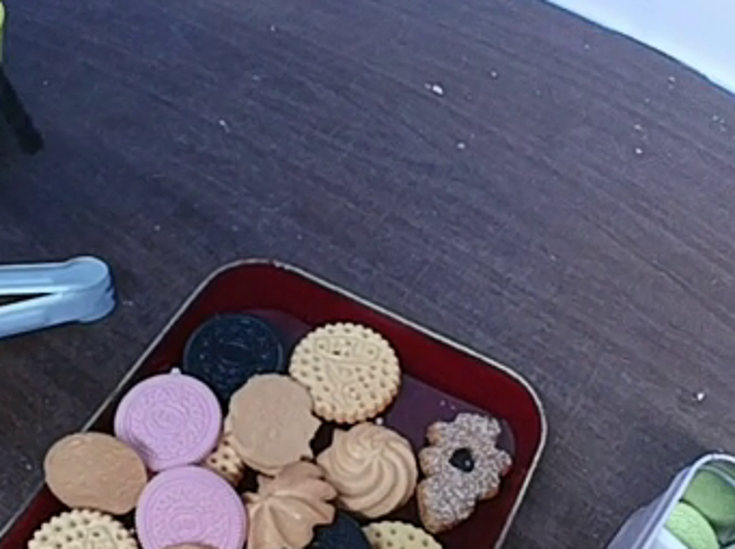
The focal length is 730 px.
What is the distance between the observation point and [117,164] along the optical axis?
39.8 cm

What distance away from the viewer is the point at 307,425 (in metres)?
0.295

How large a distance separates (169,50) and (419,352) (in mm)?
285

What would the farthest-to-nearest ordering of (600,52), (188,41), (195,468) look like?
1. (600,52)
2. (188,41)
3. (195,468)

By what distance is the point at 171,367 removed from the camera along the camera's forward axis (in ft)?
1.032

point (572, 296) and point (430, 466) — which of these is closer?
point (430, 466)

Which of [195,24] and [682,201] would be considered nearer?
[682,201]

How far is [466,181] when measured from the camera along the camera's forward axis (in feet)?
1.369

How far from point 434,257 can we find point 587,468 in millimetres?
133

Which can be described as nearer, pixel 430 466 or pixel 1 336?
pixel 430 466

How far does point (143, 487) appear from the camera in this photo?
26.6 centimetres

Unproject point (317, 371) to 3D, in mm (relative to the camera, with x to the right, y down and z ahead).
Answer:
(-21, 42, 312)

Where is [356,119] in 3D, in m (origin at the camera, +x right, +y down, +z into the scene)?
(-0.006, -0.095, 0.442)

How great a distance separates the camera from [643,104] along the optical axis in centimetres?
49.1

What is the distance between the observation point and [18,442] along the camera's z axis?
0.289 m

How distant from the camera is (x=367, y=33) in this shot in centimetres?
50.5

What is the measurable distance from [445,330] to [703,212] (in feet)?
0.661

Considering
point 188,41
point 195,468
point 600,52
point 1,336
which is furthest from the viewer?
point 600,52

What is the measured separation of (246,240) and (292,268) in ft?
0.157

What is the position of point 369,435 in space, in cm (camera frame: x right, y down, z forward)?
(0.1, 6.6, 29.5)

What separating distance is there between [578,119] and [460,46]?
0.102 meters

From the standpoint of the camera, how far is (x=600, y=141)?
457mm

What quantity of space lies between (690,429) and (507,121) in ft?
0.731
